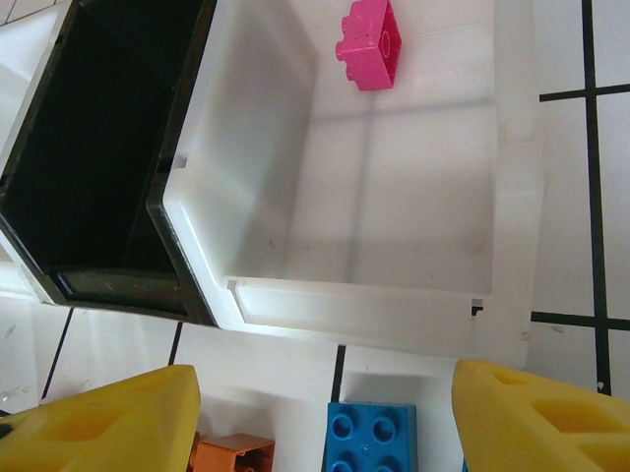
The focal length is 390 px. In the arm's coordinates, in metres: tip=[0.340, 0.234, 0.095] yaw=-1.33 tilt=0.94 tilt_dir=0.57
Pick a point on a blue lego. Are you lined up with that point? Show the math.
Blue lego: pixel (372, 438)
Going straight down, the gripper lands at: (403, 391)
Gap right in the picture ≈ -0.008 m
Gap up in the picture ≈ -0.017 m
Picture right, in the arm's axes = (cos(yaw), sin(yaw)) = (cos(-1.33), sin(-1.33)) = (0.238, -0.971)
Picture up, in the arm's axes = (-sin(yaw), cos(yaw)) = (0.971, 0.238)
Move = gap right · picture right + gap up · picture up = -0.008 · (0.238, -0.971) + (-0.017) · (0.971, 0.238) = (-0.018, 0.004) m
Goal = tip + move = (0.340, 0.234) + (-0.018, 0.004) = (0.322, 0.238) m
Distance to move = √((-0.018)² + 0.004²) = 0.018 m
Lined up (within 0.02 m)? 0.018 < 0.02, so yes
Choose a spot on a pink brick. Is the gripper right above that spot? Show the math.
Pink brick: pixel (370, 46)
Going straight down, the gripper lands at: (403, 391)
Gap right in the picture ≈ 0.010 m (measured in the arm's xy plane; from this camera angle, the point appears left of the landing spot)
Gap up in the picture ≈ 0.151 m
Picture right, in the arm's axes = (cos(yaw), sin(yaw)) = (cos(-1.33), sin(-1.33)) = (0.238, -0.971)
Picture up, in the arm's axes = (-sin(yaw), cos(yaw)) = (0.971, 0.238)
Move = gap right · picture right + gap up · picture up = 0.010 · (0.238, -0.971) + 0.151 · (0.971, 0.238) = (0.149, 0.026) m
Goal = tip + move = (0.340, 0.234) + (0.149, 0.026) = (0.489, 0.260) m
Distance to move = √(0.149² + 0.026²) = 0.151 m
Lined up (within 0.02 m)? 0.151 ≥ 0.02, so no
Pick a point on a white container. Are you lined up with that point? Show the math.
White container: pixel (340, 213)
Going straight down, the gripper lands at: (403, 391)
Gap right in the picture ≈ -0.021 m
Gap up in the picture ≈ 0.086 m
Picture right, in the arm's axes = (cos(yaw), sin(yaw)) = (cos(-1.33), sin(-1.33)) = (0.238, -0.971)
Picture up, in the arm's axes = (-sin(yaw), cos(yaw)) = (0.971, 0.238)
Move = gap right · picture right + gap up · picture up = -0.021 · (0.238, -0.971) + 0.086 · (0.971, 0.238) = (0.079, 0.041) m
Goal = tip + move = (0.340, 0.234) + (0.079, 0.041) = (0.419, 0.275) m
Distance to move = √(0.079² + 0.041²) = 0.089 m
Lined up (within 0.02 m)? 0.089 ≥ 0.02, so no
